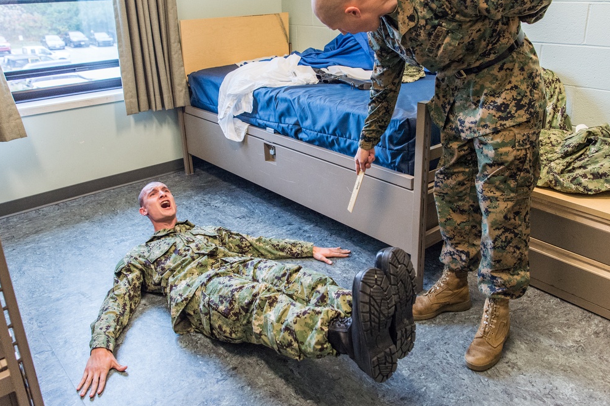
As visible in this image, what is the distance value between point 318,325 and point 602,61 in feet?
5.82

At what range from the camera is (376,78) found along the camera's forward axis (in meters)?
1.62

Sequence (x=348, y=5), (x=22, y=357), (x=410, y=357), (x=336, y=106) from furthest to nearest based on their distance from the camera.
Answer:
(x=336, y=106) > (x=410, y=357) > (x=348, y=5) > (x=22, y=357)

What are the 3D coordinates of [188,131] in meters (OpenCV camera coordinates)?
(-0.76, -0.47, 3.27)

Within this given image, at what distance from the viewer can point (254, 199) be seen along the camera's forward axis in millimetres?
2843

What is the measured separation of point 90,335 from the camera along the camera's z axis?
1.74 meters

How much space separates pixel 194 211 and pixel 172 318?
114 centimetres

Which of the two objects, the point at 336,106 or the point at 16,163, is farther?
the point at 16,163

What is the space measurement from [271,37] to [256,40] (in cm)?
13

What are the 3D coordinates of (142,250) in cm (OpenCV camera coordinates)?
(-59, 17, 183)

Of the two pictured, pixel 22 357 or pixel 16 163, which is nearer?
pixel 22 357

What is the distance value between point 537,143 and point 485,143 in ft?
0.49

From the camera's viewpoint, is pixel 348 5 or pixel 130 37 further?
pixel 130 37

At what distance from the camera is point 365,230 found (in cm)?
209

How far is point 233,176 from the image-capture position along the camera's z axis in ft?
10.6

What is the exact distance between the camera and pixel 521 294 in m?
1.53

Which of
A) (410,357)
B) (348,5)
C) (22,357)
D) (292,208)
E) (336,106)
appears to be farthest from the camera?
(292,208)

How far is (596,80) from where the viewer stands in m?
2.19

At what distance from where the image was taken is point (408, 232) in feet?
6.20

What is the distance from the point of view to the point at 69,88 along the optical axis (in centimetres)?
296

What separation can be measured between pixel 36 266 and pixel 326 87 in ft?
5.14

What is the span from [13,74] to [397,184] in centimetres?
227

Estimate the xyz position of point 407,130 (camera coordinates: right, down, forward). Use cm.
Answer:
(36, -26, 178)
